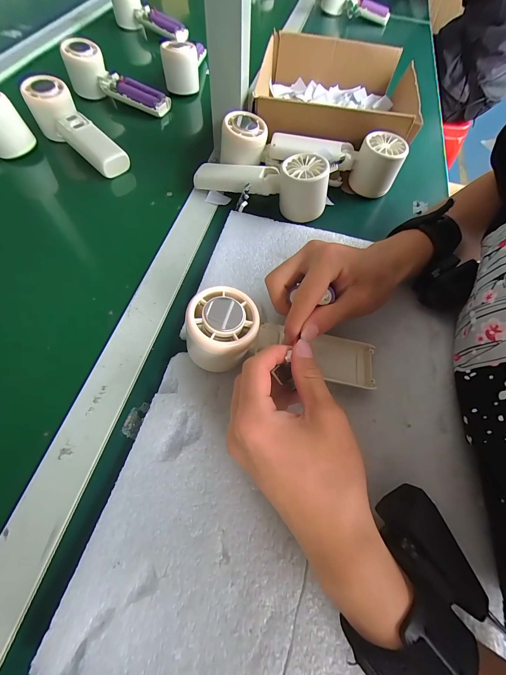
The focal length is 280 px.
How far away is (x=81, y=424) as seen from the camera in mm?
233

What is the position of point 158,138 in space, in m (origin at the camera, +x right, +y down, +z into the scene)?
(-0.168, -0.353, 0.498)

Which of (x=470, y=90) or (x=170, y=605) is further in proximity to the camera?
(x=470, y=90)

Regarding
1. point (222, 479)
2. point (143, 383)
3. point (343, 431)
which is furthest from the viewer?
point (143, 383)

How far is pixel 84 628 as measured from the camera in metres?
0.17

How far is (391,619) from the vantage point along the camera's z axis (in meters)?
0.13

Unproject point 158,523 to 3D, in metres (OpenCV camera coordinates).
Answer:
(-0.066, 0.130, 0.196)

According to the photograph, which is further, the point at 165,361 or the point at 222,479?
the point at 165,361

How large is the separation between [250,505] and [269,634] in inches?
2.74

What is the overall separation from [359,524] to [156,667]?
0.15 meters

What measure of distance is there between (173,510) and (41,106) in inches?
20.16

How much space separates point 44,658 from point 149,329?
8.76 inches

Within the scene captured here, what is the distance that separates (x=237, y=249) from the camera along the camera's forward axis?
0.31 m

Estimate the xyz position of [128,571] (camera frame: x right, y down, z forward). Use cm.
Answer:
(-8.1, 15.1, 18.2)

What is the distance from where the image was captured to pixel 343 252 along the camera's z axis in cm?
21.1

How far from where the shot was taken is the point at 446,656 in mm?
127

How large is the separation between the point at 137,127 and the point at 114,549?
57.8 centimetres

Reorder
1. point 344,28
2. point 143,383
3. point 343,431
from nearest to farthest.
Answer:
1. point 343,431
2. point 143,383
3. point 344,28

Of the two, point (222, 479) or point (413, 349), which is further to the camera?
point (413, 349)

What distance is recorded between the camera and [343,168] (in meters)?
0.36

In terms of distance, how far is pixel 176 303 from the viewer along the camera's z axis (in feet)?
0.96

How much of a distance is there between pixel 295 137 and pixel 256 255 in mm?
181

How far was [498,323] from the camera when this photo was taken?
0.21m
